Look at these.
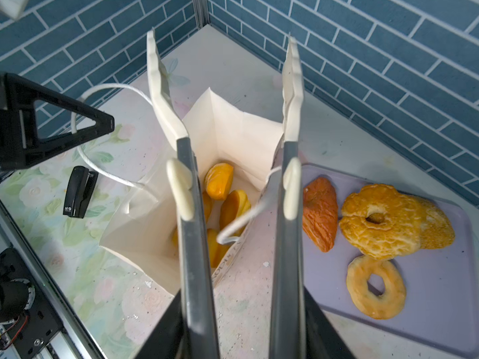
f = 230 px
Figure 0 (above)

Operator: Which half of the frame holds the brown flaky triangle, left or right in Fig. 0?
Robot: right
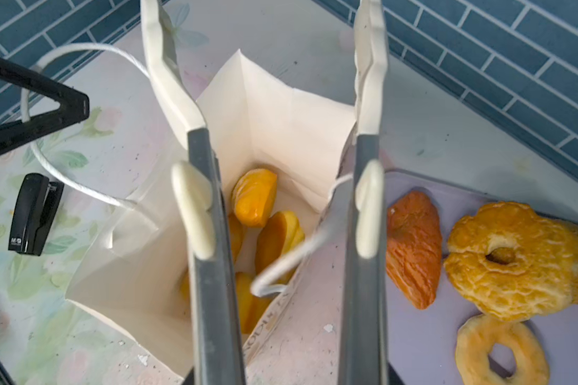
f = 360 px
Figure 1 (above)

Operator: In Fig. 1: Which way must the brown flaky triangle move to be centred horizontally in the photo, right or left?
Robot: left
